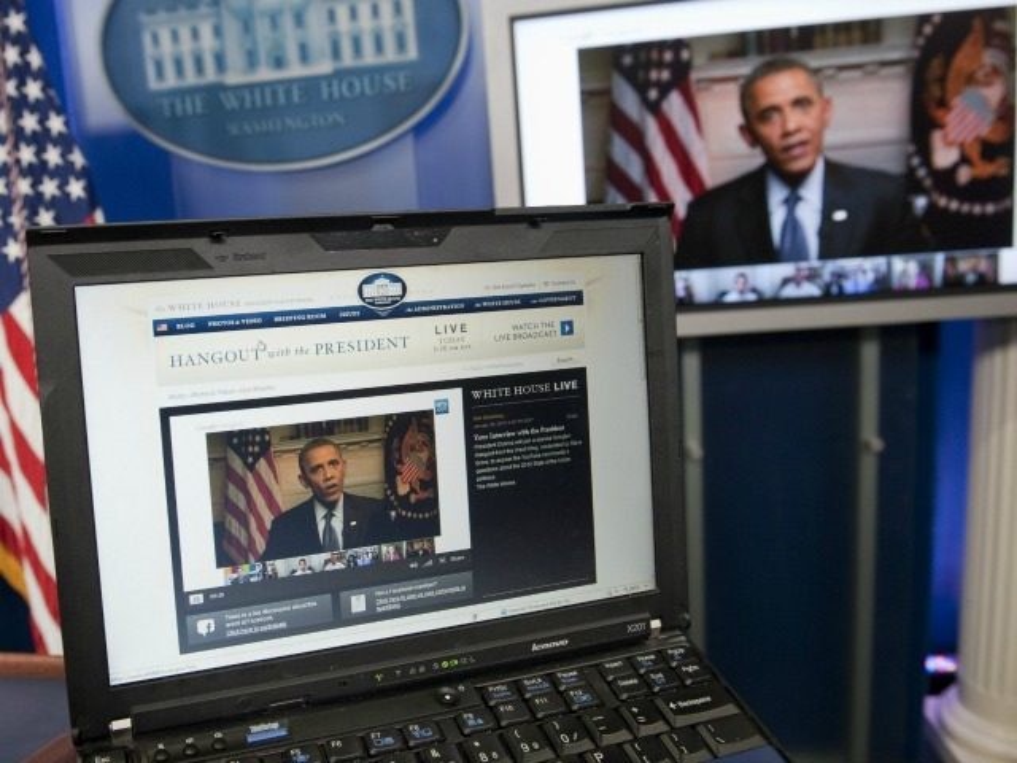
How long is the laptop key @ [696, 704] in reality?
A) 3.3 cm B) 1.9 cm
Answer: A
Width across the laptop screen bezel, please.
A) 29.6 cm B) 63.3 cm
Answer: A
